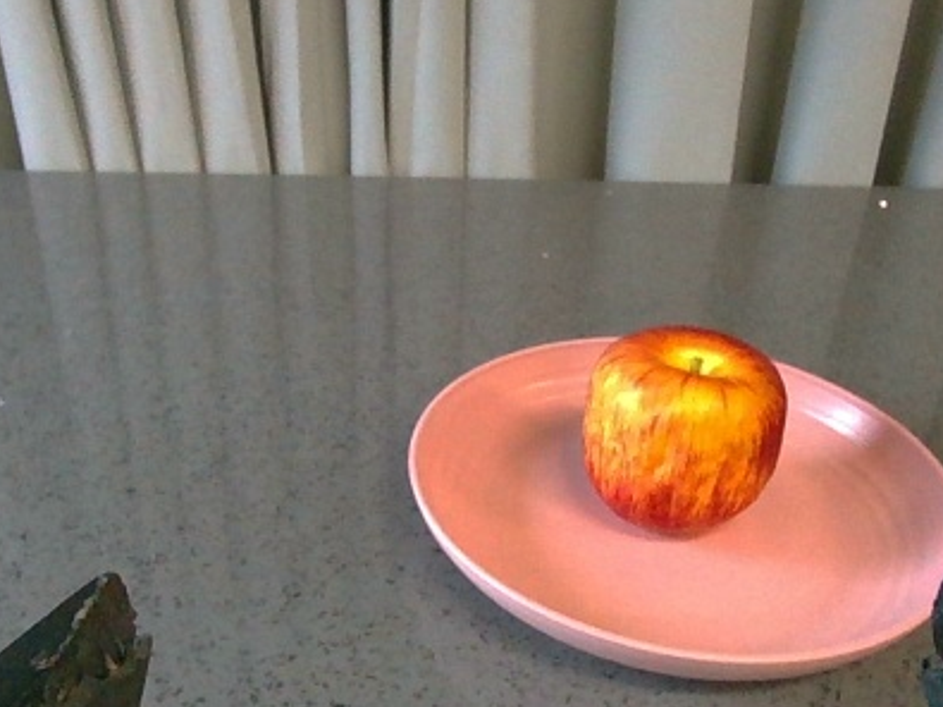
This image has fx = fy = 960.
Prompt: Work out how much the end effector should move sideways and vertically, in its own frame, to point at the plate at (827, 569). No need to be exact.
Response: 13 cm to the right, then 15 cm down

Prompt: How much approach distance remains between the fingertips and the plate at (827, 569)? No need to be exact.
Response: 17 cm

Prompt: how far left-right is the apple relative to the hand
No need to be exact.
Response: 7 cm to the right

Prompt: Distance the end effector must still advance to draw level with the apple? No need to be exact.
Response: 18 cm

